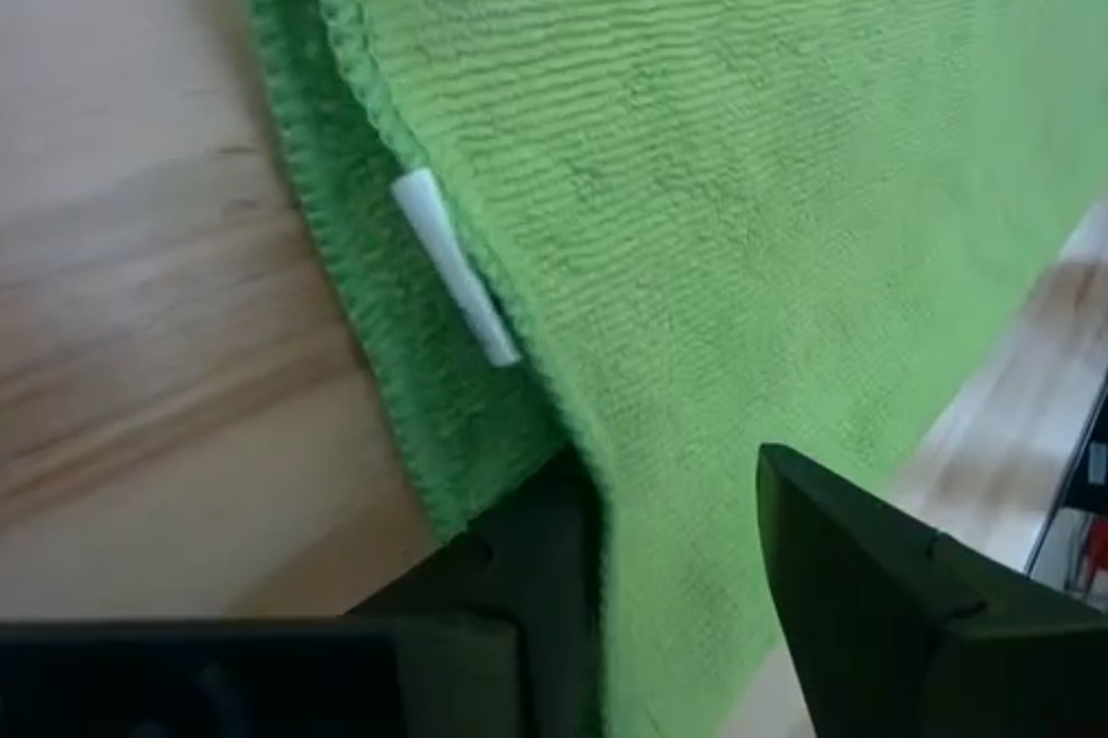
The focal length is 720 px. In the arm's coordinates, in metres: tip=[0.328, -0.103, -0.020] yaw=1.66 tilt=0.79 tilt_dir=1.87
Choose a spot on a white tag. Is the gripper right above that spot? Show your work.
White tag: at (415, 188)
Where the gripper would land: (658, 465)
Offset right in the picture ≈ -0.039 m
Offset up in the picture ≈ 0.043 m
Picture right, in the arm's axes = (cos(yaw), sin(yaw)) = (cos(1.66), sin(1.66)) = (-0.089, 0.996)
Picture up, in the arm's axes = (-sin(yaw), cos(yaw)) = (-0.996, -0.089)
Move = offset right * picture right + offset up * picture up = -0.039 * (-0.089, 0.996) + 0.043 * (-0.996, -0.089) = (-0.039, -0.043) m
Goal = tip + move = (0.328, -0.103) + (-0.039, -0.043) = (0.289, -0.146) m
Distance to move = sqrt((-0.039)^2 + (-0.043)^2) = 0.058 m
Lined up (within 0.02 m)? 0.058 >= 0.02, so no
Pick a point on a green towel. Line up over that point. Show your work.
Green towel: at (772, 146)
Where the gripper would land: (658, 465)
Offset right in the picture ≈ 0.036 m
Offset up in the picture ≈ 0.051 m
Picture right, in the arm's axes = (cos(yaw), sin(yaw)) = (cos(1.66), sin(1.66)) = (-0.089, 0.996)
Picture up, in the arm's axes = (-sin(yaw), cos(yaw)) = (-0.996, -0.089)
Move = offset right * picture right + offset up * picture up = 0.036 * (-0.089, 0.996) + 0.051 * (-0.996, -0.089) = (-0.054, 0.031) m
Goal = tip + move = (0.328, -0.103) + (-0.054, 0.031) = (0.274, -0.072) m
Distance to move = sqrt((-0.054)^2 + 0.031^2) = 0.062 m
Lined up already (within 0.02 m)? 0.062 >= 0.02, so no
